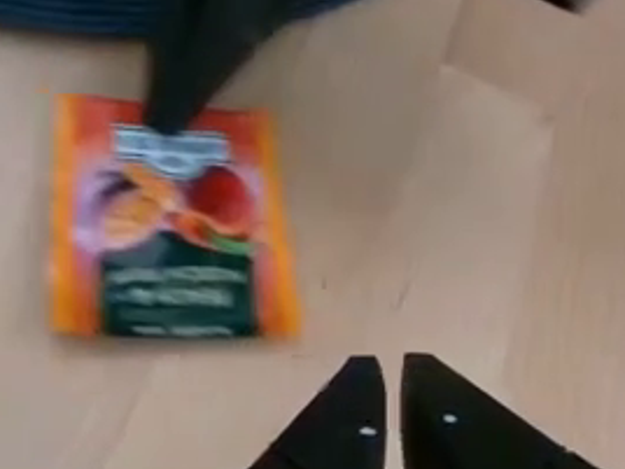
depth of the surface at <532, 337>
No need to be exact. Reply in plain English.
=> The range from the camera to the surface at <532, 337> is 0.23m.
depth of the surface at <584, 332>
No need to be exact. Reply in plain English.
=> The range from the camera to the surface at <584, 332> is 0.24m.
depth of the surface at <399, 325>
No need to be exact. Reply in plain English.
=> The range from the camera to the surface at <399, 325> is 0.22m.
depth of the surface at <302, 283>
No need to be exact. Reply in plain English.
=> The range from the camera to the surface at <302, 283> is 0.22m.
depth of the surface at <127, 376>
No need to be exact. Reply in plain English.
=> The range from the camera to the surface at <127, 376> is 0.19m.
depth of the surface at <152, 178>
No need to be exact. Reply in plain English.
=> The range from the camera to the surface at <152, 178> is 0.21m.
